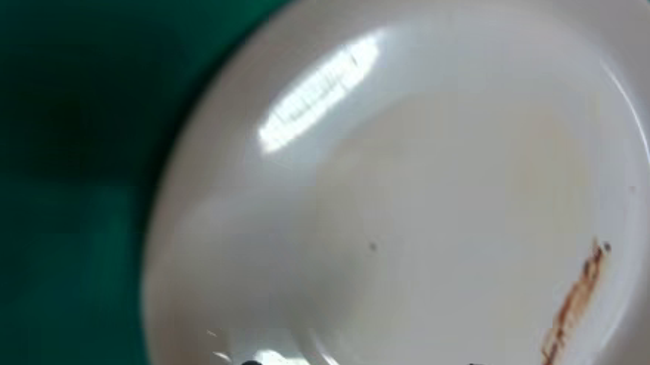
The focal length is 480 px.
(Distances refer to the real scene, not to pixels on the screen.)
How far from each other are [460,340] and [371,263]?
46mm

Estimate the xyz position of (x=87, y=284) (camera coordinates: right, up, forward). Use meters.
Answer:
(-0.064, -0.028, 0.133)

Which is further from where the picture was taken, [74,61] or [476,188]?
[476,188]

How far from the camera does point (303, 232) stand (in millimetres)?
140

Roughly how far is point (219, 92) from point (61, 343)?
0.267 ft

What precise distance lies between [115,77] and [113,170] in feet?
0.077

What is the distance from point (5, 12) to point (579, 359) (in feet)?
0.702

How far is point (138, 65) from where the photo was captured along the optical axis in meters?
0.126

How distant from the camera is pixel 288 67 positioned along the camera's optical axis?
0.132 meters

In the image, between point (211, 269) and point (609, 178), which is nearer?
point (211, 269)

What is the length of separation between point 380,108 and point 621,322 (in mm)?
136

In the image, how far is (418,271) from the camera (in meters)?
0.150

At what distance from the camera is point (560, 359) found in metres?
0.175

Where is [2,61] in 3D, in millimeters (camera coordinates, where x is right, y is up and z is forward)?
(-75, 28, 120)

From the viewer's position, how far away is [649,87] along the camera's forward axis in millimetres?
158

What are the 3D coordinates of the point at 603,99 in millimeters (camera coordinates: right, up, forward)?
(93, 28, 155)

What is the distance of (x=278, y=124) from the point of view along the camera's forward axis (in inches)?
5.27

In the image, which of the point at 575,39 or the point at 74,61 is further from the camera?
the point at 575,39

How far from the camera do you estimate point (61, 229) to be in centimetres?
12.9

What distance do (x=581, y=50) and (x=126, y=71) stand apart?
13.4 centimetres

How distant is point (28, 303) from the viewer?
131mm
